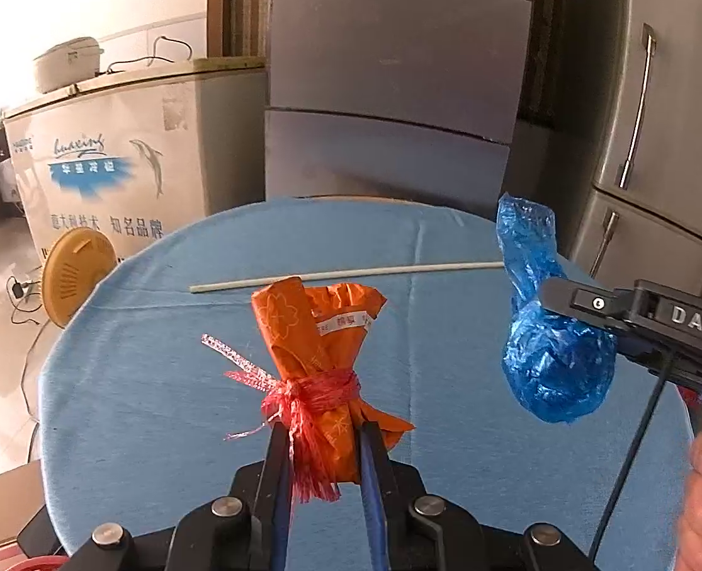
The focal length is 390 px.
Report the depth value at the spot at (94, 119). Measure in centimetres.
99.0 cm
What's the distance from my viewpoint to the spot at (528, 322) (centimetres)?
20.2 cm
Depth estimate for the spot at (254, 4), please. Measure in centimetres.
130.7 cm
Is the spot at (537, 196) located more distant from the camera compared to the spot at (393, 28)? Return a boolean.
true
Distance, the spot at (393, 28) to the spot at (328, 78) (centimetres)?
18.5 cm
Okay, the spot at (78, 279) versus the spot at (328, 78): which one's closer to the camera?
the spot at (328, 78)
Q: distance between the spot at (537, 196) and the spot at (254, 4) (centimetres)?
140.0 cm
